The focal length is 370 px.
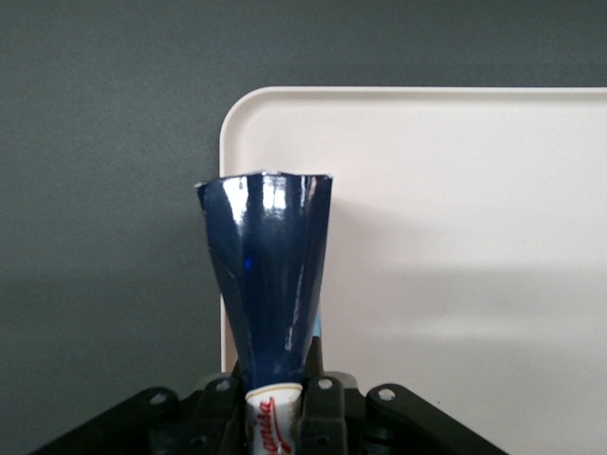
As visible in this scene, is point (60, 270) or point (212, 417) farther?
point (60, 270)

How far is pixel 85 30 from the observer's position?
24.0 cm

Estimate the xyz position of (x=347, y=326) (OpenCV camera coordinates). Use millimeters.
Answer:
(27, 62, 243)

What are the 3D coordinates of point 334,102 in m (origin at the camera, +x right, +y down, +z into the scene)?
(0.018, -0.084, 0.238)

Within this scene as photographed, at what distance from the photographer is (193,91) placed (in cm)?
24.0

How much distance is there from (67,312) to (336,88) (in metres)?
0.235

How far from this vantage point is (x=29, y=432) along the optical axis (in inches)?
10.15

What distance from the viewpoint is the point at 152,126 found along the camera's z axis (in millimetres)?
242

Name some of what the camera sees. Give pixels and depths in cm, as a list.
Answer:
- cookie box [267,275]: 11.0 cm

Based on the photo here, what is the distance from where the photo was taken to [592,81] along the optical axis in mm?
237

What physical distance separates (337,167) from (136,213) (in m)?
0.137

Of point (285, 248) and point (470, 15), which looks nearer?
point (285, 248)

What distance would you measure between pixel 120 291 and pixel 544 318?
0.939 ft

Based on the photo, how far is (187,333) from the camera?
25.2cm

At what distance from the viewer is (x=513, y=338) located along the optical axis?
244 millimetres

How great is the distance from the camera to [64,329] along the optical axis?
0.831 ft

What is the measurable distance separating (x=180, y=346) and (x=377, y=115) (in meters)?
0.205
